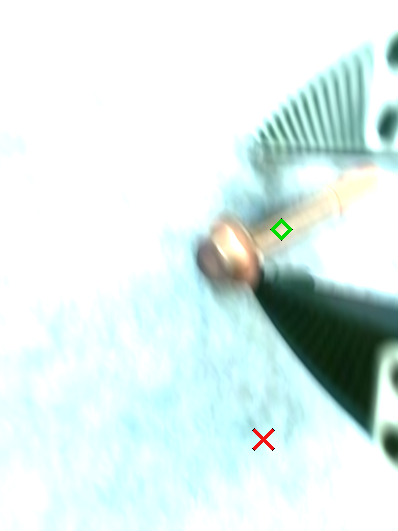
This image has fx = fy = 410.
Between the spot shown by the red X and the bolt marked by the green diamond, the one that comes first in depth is the bolt marked by the green diamond.
